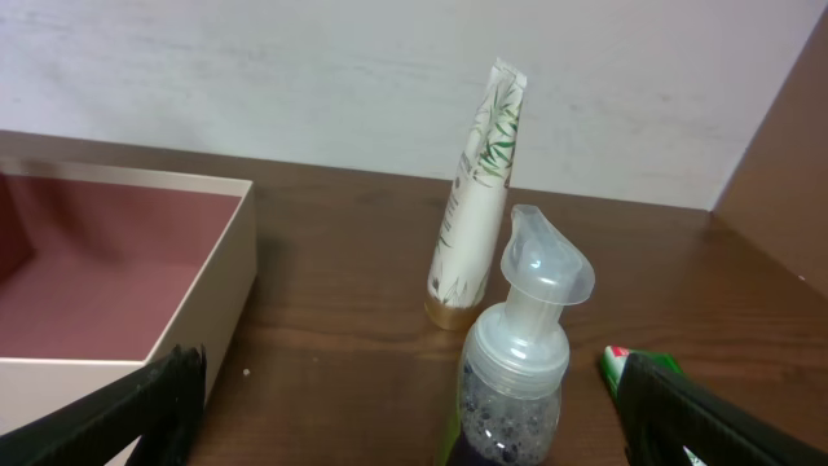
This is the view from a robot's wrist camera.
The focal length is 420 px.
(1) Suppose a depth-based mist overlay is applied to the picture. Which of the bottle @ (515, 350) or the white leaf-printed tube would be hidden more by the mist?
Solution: The white leaf-printed tube
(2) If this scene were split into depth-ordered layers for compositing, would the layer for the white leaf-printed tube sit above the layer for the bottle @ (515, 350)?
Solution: No
